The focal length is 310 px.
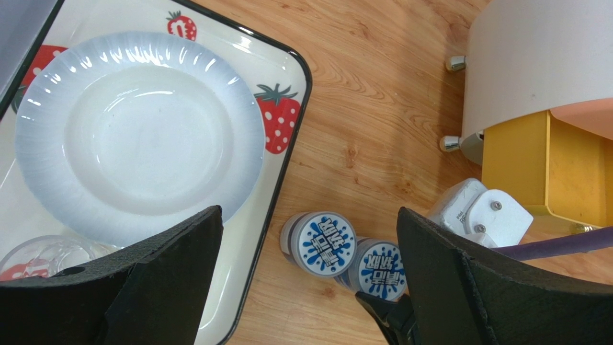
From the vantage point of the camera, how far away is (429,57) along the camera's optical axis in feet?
1.522

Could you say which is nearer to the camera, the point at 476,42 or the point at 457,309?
the point at 457,309

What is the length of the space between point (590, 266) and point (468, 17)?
0.464 metres

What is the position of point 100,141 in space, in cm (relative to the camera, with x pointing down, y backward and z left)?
(-3.3, -29.8, 20.4)

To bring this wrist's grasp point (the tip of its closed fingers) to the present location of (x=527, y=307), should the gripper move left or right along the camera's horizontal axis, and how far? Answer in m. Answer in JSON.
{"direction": "right", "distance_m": 0.042}

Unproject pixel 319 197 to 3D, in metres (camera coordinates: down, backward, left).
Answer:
(0.026, -0.380, -0.010)

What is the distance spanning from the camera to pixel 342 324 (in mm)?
370

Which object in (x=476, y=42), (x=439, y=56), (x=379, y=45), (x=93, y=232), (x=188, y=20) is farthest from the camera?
(x=439, y=56)

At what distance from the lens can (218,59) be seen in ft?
1.043

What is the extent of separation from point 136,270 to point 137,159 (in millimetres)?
271

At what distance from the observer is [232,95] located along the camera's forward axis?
32.2 centimetres

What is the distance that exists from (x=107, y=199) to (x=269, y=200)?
0.513ft

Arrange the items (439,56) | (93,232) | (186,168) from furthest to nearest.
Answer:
(439,56) → (186,168) → (93,232)

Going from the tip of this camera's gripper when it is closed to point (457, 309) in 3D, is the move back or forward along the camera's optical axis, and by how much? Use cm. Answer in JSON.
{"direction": "back", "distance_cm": 6.2}

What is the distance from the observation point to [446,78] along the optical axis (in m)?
0.469

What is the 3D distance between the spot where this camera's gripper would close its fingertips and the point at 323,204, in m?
0.233

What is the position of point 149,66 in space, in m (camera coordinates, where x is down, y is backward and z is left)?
(-0.110, -0.309, 0.162)

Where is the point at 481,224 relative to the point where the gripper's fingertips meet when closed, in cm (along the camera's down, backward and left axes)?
(0.9, -2.8, -9.8)

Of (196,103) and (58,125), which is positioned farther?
(196,103)

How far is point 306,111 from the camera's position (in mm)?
389

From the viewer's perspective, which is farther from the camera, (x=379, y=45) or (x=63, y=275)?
(x=379, y=45)

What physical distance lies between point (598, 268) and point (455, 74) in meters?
0.415

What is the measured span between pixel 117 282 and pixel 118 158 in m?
0.280

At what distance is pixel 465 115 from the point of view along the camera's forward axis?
0.395 meters

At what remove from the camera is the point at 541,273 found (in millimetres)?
75

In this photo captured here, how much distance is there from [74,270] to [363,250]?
0.272 meters

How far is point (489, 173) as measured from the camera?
0.330 m
